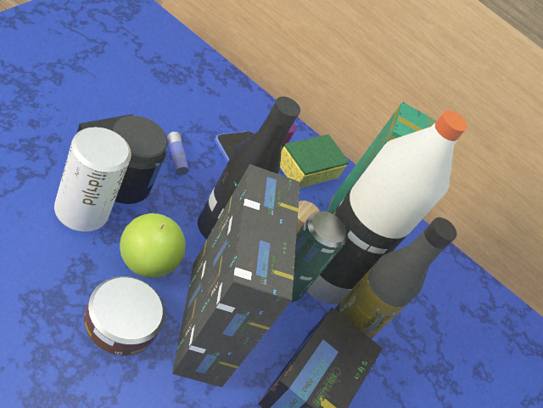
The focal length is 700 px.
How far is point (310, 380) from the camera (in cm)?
76.7
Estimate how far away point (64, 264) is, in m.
0.810
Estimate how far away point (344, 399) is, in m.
0.769
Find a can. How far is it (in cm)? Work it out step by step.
Pixel: (124, 315)
Edges: (106, 351), (141, 280)
Size in the image = sqrt((141 - 106)^2 + (351 - 280)^2) = 79 px
Physical size ≈ 8.7 cm
Depth = focal length * physical size / size in the image = 700 * 8.7 / 79 = 77.1 cm
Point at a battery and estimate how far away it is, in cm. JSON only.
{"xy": [177, 153], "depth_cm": 96.6}
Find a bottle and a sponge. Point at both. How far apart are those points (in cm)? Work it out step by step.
Bottle: at (389, 202), depth ≈ 78.4 cm
Sponge: at (312, 161), depth ≈ 103.3 cm
Difference across the image ≈ 9.5 cm
Depth difference = 103.3 - 78.4 = 24.9 cm
Distance = sqrt(difference across the image^2 + depth difference^2) = sqrt(9.5^2 + 24.9^2) = 26.7 cm
